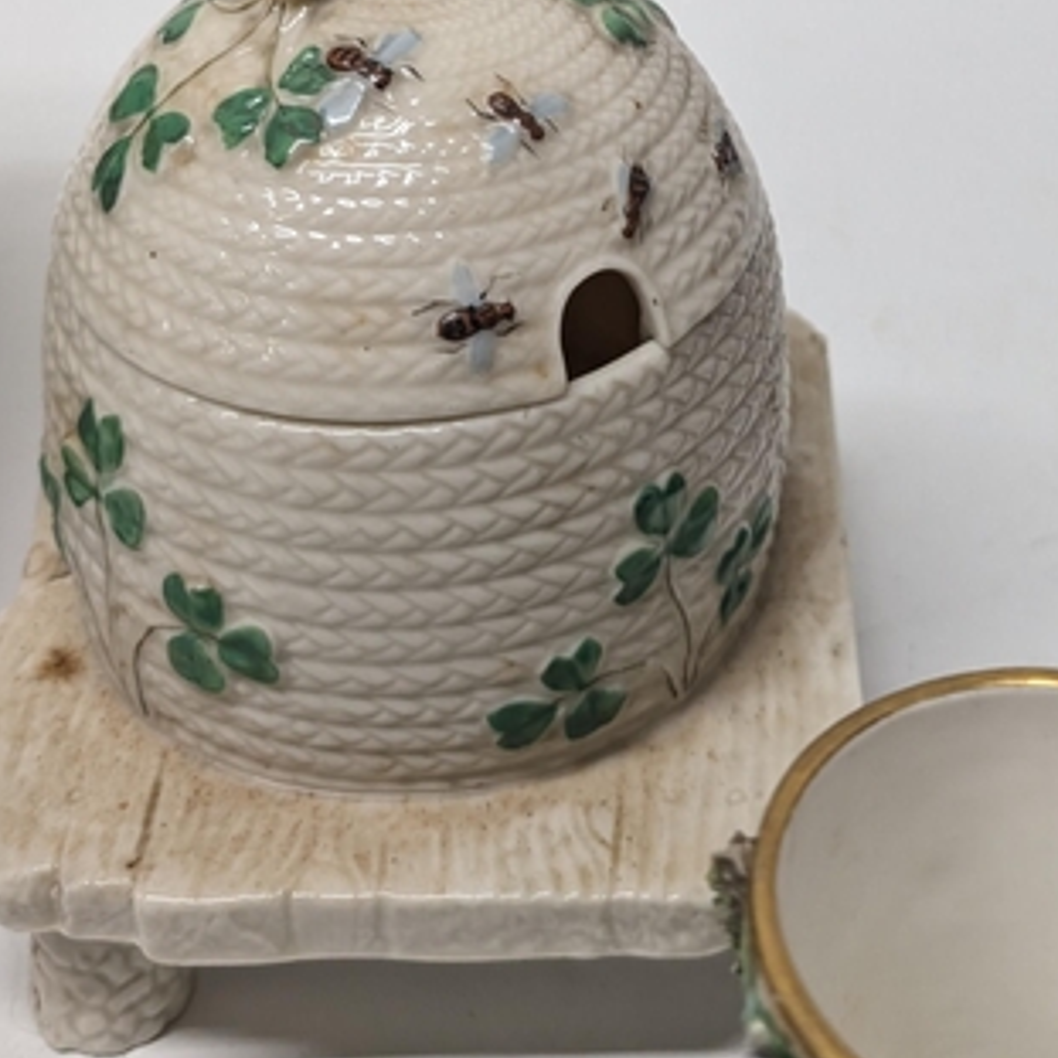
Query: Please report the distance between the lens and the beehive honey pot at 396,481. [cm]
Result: About 41.3 centimeters.
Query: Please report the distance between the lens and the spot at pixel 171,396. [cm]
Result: About 41.8 centimeters.
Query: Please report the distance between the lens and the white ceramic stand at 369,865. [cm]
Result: About 43.5 centimeters.
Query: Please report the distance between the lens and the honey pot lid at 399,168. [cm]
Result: About 41.0 centimeters.
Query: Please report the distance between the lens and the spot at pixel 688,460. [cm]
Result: About 43.3 centimeters.
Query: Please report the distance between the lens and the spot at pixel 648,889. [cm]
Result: About 43.5 centimeters.
